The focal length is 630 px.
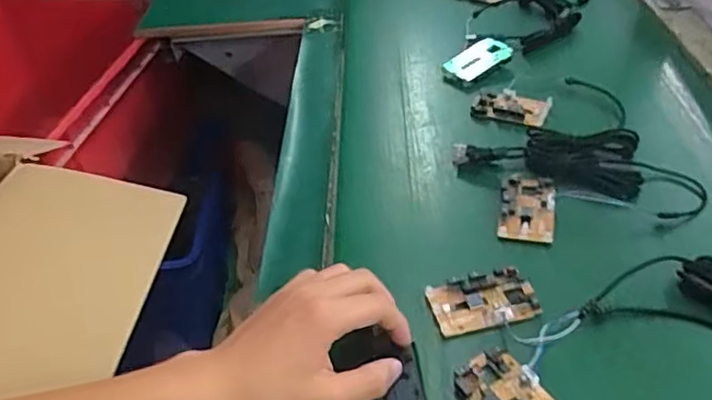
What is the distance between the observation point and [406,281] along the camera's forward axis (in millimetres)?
508

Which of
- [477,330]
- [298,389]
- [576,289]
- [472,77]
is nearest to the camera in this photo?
[298,389]

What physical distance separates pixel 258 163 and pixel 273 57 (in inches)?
17.59

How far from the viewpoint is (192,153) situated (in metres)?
1.379

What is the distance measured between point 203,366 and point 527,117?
429mm

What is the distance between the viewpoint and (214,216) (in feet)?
4.520

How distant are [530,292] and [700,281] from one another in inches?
4.92

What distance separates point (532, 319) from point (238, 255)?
0.980 m

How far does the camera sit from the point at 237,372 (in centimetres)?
38.1

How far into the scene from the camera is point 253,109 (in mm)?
1373

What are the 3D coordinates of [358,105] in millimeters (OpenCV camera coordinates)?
(3, -108, 719)

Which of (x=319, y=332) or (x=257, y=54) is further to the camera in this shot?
(x=257, y=54)

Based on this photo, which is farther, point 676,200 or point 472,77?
point 472,77

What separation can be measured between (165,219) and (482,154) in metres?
0.341

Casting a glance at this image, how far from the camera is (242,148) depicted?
1.379 meters

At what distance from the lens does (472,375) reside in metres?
0.415

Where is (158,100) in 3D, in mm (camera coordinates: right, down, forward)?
(-405, -205, 1285)

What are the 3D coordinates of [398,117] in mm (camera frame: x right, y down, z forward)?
(46, -90, 680)

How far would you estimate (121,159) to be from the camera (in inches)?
43.76

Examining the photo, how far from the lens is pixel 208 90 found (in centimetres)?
132.0

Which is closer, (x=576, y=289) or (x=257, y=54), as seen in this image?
(x=576, y=289)

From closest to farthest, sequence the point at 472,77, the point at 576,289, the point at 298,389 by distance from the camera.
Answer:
the point at 298,389, the point at 576,289, the point at 472,77

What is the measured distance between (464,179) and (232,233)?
2.830ft
